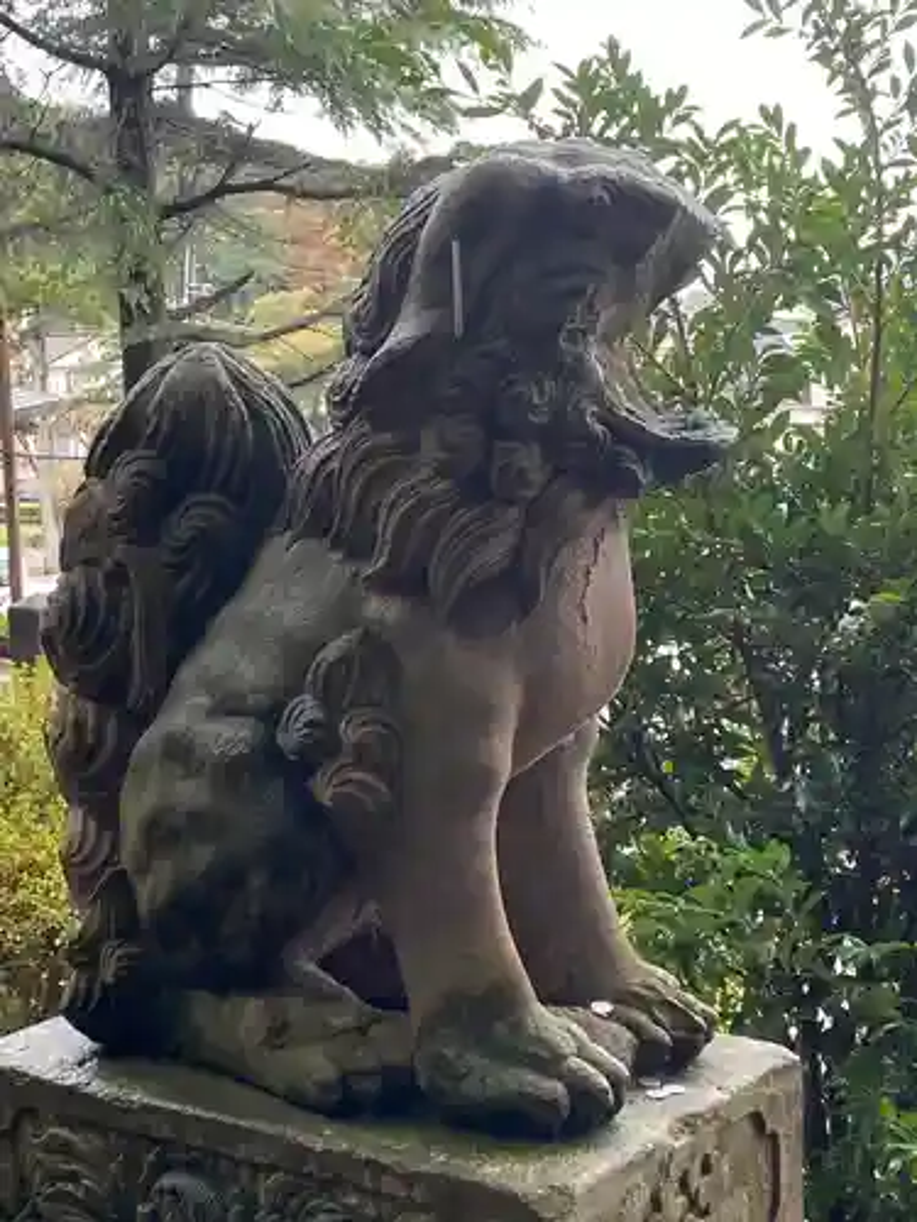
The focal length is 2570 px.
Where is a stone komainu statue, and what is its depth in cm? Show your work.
Pixel: (382, 675)
Edges: (294, 1101), (492, 155)
Apparent span = √((492 - 294)² + (1101 - 155)²) = 966 px
Actual span ≈ 85.0 cm
Distance from the camera = focal length · actual span / apparent span = 2570 · 85.0 / 966 = 226.1 cm
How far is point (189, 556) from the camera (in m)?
2.378
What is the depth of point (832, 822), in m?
3.227
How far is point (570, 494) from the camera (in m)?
2.220
